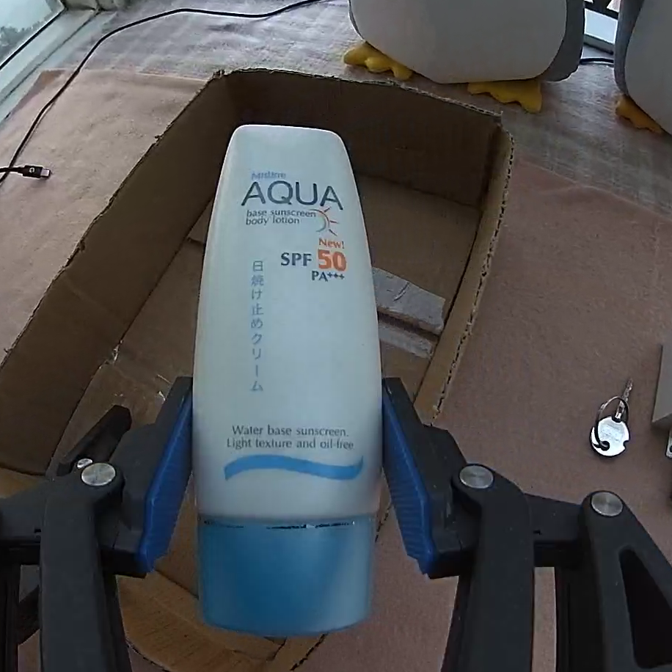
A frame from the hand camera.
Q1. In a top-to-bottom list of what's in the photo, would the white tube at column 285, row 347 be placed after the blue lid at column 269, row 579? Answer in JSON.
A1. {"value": "no"}

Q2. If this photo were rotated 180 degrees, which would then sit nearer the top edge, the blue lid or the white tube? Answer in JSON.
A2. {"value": "the blue lid"}

